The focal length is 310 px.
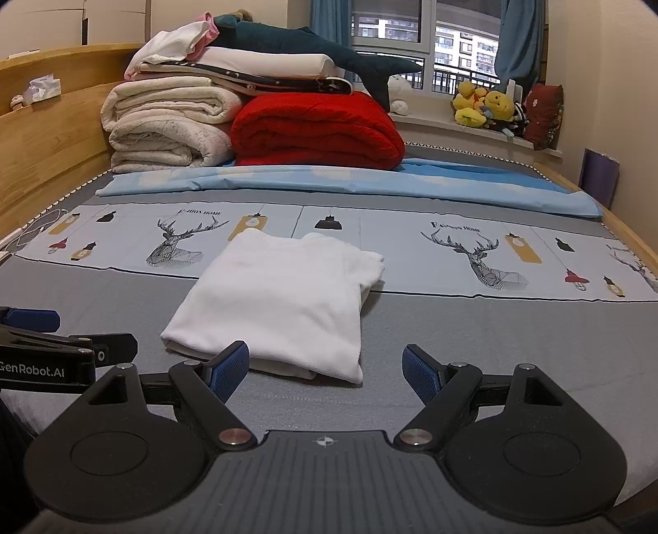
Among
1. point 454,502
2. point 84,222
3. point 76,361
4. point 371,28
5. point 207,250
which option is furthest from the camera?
point 371,28

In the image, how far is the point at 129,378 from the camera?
2.87 inches

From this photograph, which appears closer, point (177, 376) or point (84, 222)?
point (177, 376)

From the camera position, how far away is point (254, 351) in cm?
32.6

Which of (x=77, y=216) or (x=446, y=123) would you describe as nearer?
(x=77, y=216)

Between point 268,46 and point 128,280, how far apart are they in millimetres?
979

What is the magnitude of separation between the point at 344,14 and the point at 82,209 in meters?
1.859

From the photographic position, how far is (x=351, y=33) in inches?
62.34

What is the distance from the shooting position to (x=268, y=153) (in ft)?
3.138

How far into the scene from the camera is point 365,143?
902 millimetres

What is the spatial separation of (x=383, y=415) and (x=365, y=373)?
0.196ft

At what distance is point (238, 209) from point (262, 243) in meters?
0.249

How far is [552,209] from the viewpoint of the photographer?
0.781 meters

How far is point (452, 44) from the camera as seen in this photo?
1.630m

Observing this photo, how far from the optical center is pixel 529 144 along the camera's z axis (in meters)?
1.224

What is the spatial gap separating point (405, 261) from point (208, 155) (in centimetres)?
74.9

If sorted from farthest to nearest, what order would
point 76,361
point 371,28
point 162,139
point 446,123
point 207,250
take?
1. point 371,28
2. point 446,123
3. point 162,139
4. point 207,250
5. point 76,361

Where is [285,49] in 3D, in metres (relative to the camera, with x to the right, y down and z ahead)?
(-0.151, -0.838, 0.904)

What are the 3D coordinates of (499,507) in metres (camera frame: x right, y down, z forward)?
(0.029, 0.038, 0.034)

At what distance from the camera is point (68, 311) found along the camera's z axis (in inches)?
15.46

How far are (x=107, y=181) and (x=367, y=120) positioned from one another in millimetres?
983

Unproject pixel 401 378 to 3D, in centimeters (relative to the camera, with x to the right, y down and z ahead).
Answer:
(8.7, 11.8, 33.3)

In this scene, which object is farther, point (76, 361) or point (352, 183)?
point (352, 183)
